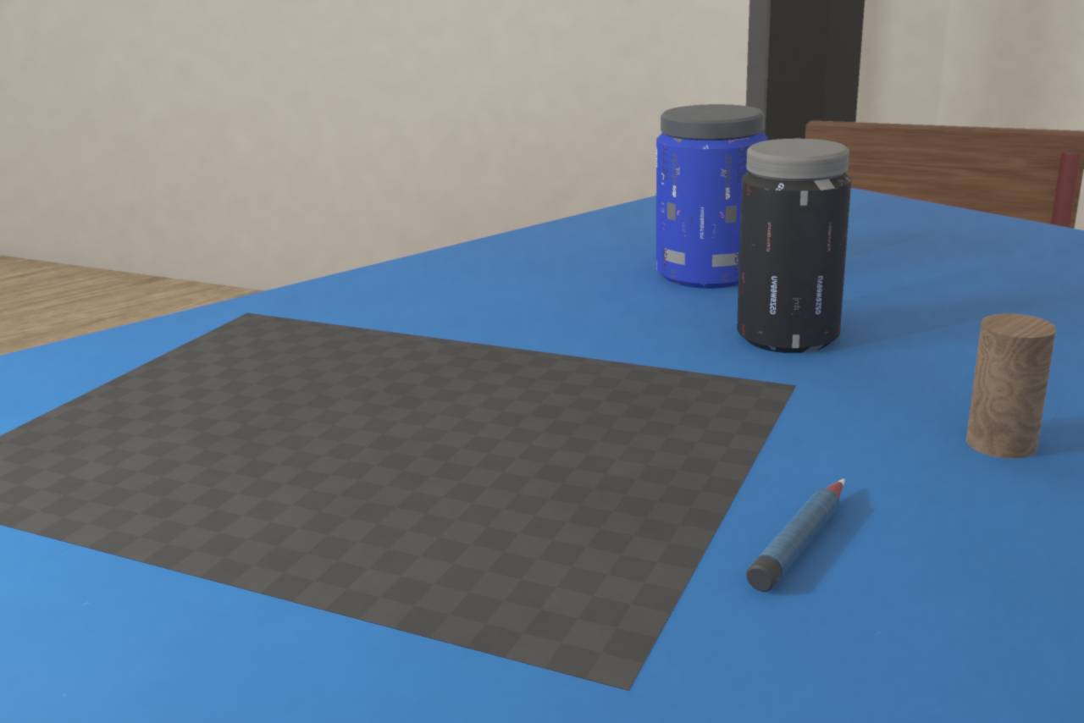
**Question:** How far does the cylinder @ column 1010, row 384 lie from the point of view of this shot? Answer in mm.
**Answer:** 526 millimetres

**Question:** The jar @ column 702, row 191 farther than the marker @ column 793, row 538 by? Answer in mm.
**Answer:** 320 millimetres

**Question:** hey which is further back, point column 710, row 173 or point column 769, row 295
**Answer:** Point column 710, row 173

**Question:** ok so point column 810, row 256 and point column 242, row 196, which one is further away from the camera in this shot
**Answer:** Point column 242, row 196

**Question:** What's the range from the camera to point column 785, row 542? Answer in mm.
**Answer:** 453 millimetres

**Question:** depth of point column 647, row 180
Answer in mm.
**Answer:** 2968 millimetres

